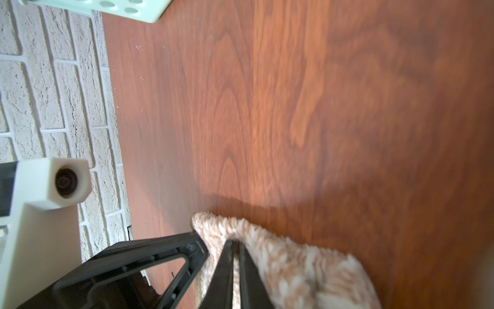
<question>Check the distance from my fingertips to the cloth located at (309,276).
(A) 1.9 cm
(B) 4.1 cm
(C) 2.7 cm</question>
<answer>B</answer>
